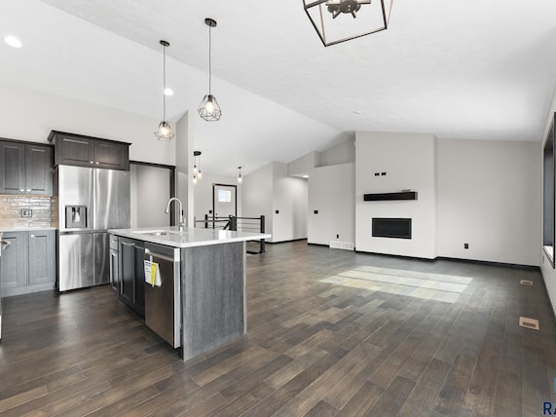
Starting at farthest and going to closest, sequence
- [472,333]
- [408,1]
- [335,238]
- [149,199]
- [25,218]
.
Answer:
[335,238] > [149,199] > [25,218] > [472,333] > [408,1]

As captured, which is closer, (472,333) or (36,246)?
(472,333)

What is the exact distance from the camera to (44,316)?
10.8ft

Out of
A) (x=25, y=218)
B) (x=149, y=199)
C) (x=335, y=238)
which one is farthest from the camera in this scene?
(x=335, y=238)

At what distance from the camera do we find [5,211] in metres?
4.25

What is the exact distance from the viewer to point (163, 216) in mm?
7392

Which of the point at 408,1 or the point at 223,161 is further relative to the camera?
the point at 223,161

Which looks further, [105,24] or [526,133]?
[526,133]

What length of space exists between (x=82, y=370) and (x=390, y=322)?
9.25 feet

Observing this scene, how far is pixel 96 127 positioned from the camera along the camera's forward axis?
4.98 meters

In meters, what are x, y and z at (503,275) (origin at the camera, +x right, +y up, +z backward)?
(4.02, -1.19, -5.28)

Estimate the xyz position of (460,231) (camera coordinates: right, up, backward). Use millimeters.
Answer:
(4019, -506, -6533)

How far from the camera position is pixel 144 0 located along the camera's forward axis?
2.68 meters

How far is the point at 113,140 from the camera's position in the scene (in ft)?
15.5

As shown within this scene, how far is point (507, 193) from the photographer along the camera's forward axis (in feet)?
19.4

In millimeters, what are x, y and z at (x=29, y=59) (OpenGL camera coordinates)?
(-3258, 1947, -3813)

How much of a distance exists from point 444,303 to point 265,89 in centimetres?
401

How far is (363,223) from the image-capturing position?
300 inches

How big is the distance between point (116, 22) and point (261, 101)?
3.07m

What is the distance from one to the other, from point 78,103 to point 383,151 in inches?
250

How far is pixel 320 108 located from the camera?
5600 mm

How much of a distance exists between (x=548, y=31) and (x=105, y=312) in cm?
498

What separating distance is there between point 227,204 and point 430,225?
644 cm
